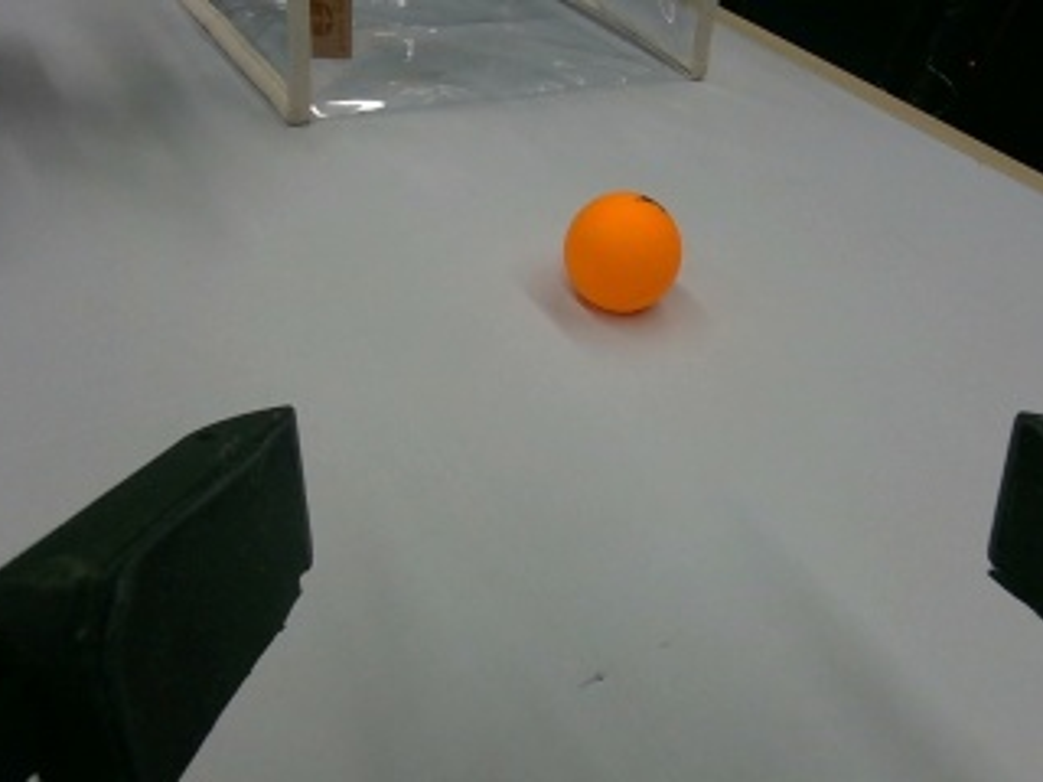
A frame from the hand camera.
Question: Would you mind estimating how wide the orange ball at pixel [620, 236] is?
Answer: 3.8 centimetres.

